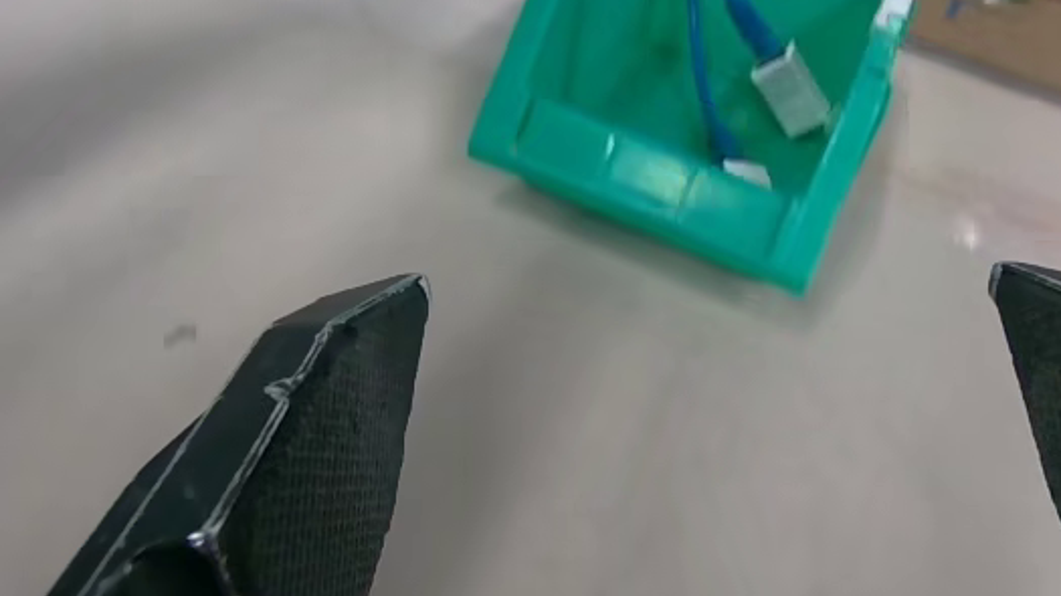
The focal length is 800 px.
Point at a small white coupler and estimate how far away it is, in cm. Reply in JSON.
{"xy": [793, 93], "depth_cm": 32.3}
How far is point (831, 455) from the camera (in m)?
0.23
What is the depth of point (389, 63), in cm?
33.8
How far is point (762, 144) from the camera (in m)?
0.34
